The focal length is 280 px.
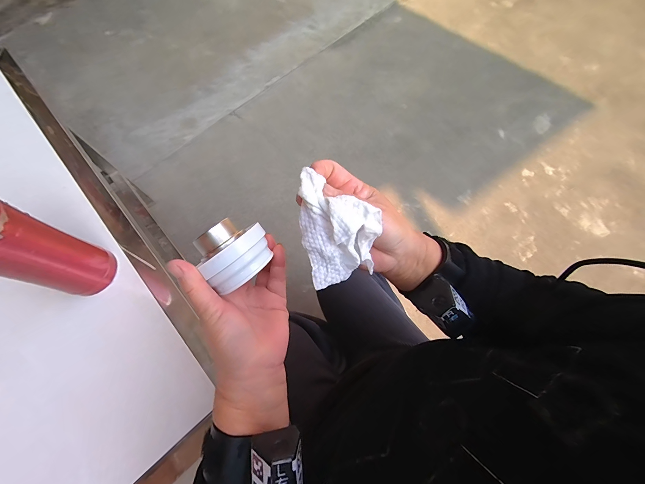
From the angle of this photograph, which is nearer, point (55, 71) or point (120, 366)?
point (120, 366)

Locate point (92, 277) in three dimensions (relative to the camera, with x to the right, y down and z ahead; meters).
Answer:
(-0.308, 0.048, 0.374)

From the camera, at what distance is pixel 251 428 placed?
210 mm

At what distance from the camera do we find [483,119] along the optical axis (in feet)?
3.85

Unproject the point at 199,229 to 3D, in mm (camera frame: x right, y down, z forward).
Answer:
(-436, -44, 987)

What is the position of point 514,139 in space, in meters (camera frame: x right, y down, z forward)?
(0.778, -0.419, 1.134)

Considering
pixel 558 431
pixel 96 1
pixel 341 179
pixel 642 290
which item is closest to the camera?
pixel 558 431

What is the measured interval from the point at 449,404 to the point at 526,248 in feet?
3.15

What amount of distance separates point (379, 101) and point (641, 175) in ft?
3.35

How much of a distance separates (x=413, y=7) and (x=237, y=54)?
972 millimetres

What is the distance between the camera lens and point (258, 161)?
112.0 centimetres

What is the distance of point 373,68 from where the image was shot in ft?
4.28

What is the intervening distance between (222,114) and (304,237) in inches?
47.52

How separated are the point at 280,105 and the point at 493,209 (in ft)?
3.15

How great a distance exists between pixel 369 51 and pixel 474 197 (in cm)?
86.7

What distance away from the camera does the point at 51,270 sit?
32.2 cm

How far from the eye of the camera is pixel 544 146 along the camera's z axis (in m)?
1.09

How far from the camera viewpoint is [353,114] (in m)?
1.23

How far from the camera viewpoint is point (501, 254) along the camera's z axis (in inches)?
37.82

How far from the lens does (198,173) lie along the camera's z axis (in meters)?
1.12

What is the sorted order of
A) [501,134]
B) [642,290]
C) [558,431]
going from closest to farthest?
1. [558,431]
2. [642,290]
3. [501,134]
